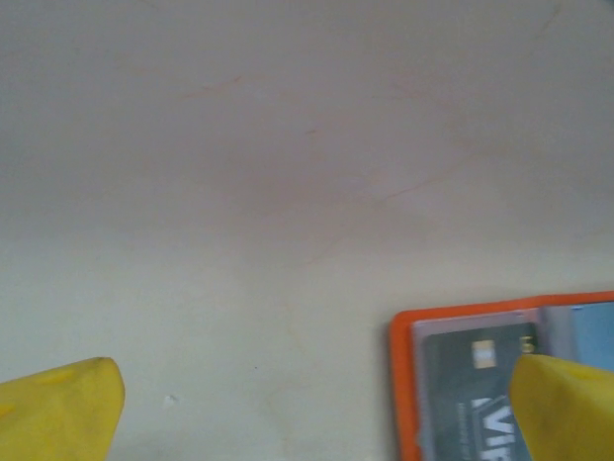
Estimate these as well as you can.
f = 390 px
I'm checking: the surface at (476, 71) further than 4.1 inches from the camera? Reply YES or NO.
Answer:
YES
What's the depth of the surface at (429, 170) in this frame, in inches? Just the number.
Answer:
7.1
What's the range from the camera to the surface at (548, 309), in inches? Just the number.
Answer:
6.9
